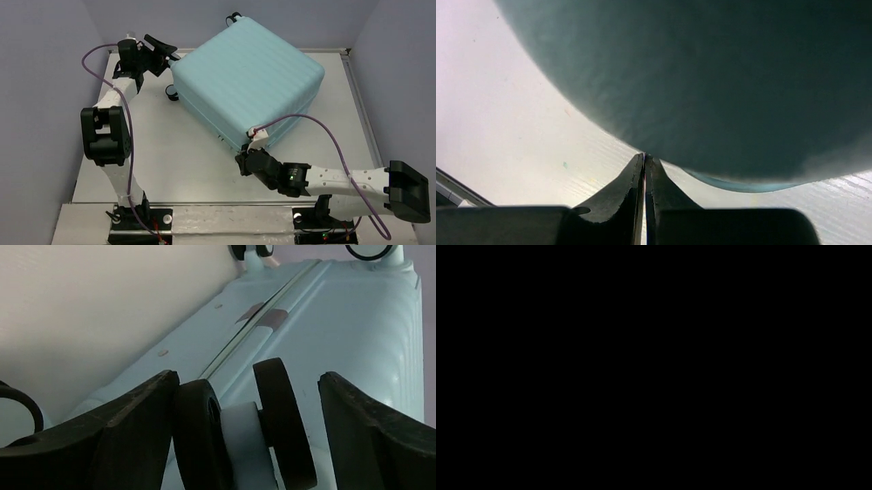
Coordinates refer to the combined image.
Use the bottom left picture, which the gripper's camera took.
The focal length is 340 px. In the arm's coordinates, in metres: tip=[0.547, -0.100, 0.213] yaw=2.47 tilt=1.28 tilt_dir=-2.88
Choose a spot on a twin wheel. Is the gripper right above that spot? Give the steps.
Twin wheel: at (204, 445)
Going straight down, the gripper lands at: (249, 373)
Error right in the picture ≈ -0.032 m
Error up in the picture ≈ -0.023 m
Picture right, in the arm's axes = (cos(yaw), sin(yaw)) = (cos(2.47), sin(2.47)) = (-0.783, 0.622)
Picture up, in the arm's axes = (-sin(yaw), cos(yaw)) = (-0.622, -0.783)
Move = error right × picture right + error up × picture up = -0.032 × (-0.783, 0.622) + (-0.023) × (-0.622, -0.783) = (0.039, -0.002) m
Goal = tip + move = (0.547, -0.100) + (0.039, -0.002) = (0.586, -0.102) m
Distance to move = √(0.039² + (-0.002)²) = 0.039 m
Lined up (within 0.02 m)? 0.039 ≥ 0.02, so no
